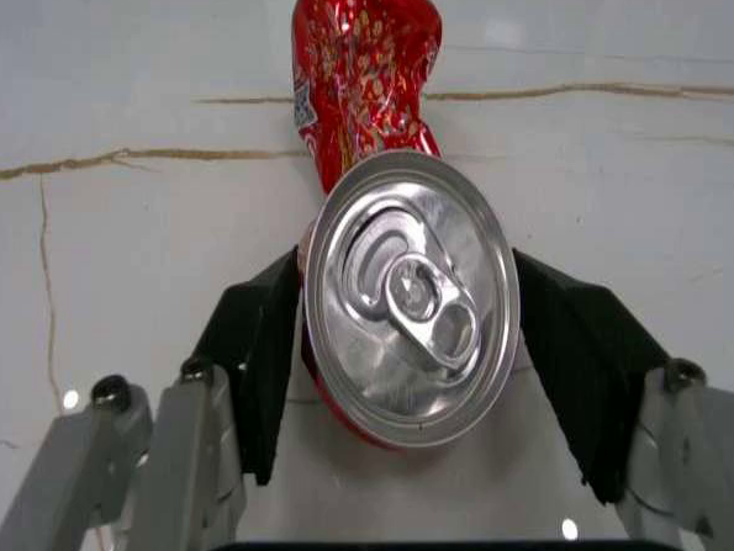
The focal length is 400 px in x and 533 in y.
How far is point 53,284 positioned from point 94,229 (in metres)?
0.020

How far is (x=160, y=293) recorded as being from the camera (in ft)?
0.428

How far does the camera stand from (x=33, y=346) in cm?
12.1

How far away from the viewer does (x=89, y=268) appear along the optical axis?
0.135 m

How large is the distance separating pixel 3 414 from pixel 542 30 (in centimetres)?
25.2

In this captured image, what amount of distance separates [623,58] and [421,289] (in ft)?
0.520

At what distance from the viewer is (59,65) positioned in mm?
195

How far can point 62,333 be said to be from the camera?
123 mm

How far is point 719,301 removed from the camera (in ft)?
0.416

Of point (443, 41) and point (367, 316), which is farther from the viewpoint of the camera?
point (443, 41)

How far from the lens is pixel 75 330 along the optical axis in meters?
0.124

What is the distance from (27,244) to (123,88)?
74 mm

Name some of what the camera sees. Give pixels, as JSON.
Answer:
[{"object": "crushed red can", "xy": [392, 260]}]

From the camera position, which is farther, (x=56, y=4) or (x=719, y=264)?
(x=56, y=4)

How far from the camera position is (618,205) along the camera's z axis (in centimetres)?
14.7

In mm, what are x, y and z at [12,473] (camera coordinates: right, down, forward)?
(-94, 40, 103)

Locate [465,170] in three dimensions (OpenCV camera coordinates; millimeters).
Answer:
(39, -31, 156)
